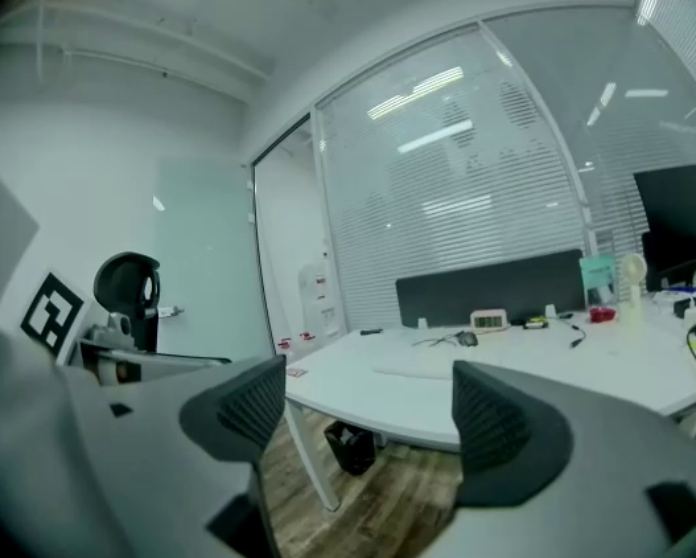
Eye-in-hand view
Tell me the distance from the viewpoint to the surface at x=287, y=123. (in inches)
54.3
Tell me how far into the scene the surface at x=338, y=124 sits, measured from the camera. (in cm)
112.8
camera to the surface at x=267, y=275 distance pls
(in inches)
82.0
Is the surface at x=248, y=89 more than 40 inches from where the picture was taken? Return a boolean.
true
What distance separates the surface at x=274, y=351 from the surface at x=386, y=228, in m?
1.473
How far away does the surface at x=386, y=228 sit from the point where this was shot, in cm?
99.3
